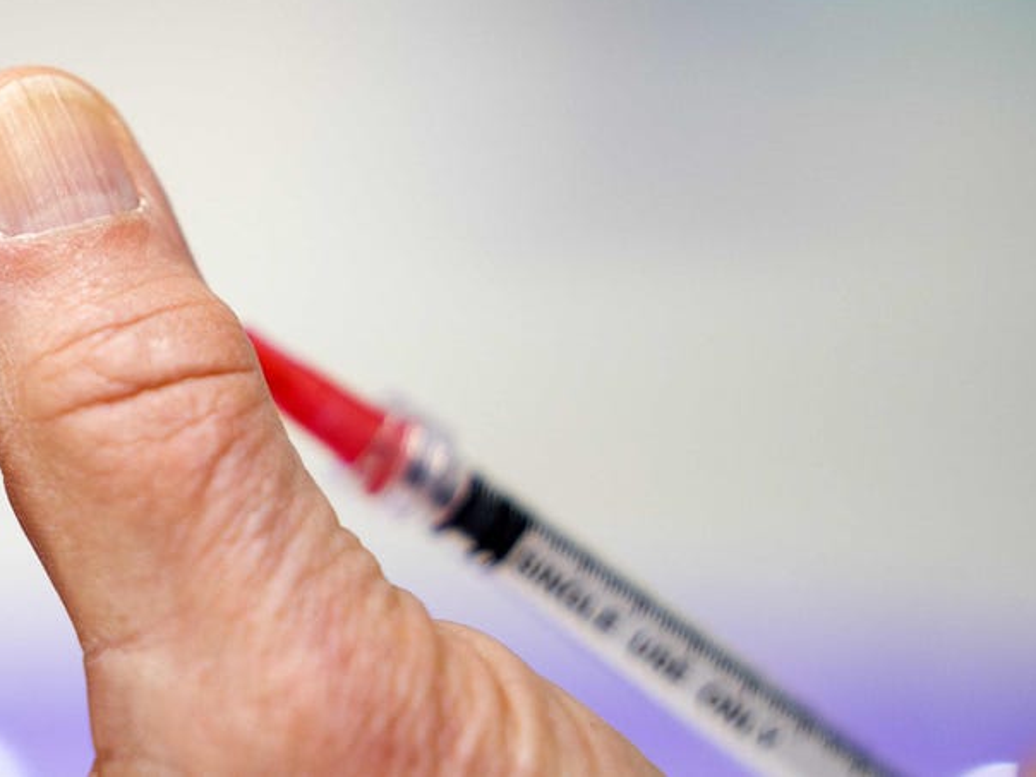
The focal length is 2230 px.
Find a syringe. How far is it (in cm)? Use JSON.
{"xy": [565, 584], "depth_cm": 20.5}
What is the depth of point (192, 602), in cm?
16.8
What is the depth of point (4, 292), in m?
0.181
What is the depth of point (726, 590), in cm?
27.6
